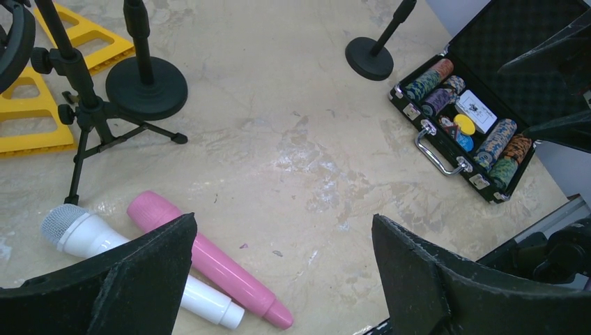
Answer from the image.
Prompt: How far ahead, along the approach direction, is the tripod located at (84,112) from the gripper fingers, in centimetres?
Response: The tripod located at (84,112) is 17.0 centimetres ahead.

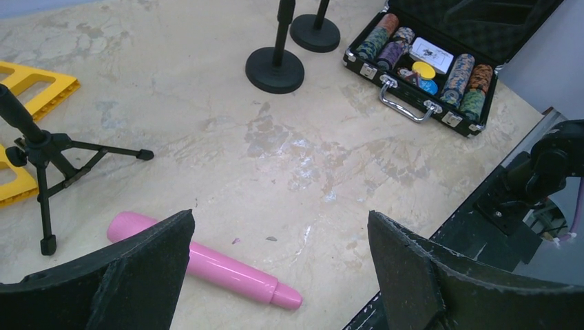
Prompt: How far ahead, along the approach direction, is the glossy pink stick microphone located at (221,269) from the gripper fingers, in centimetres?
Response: The glossy pink stick microphone located at (221,269) is 5.7 centimetres ahead.

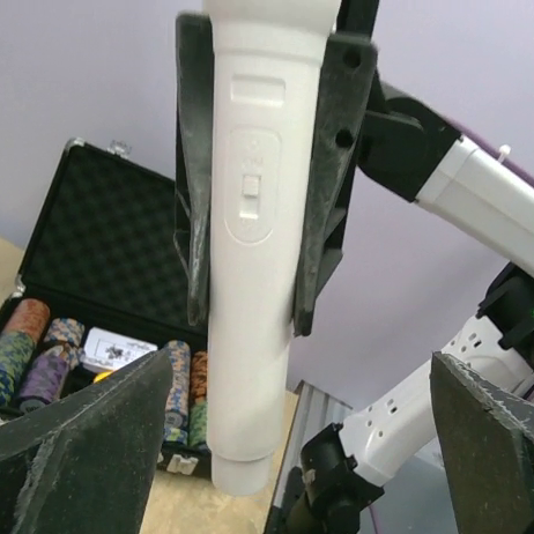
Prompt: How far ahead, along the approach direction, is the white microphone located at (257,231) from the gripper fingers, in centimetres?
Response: The white microphone located at (257,231) is 4.1 centimetres ahead.

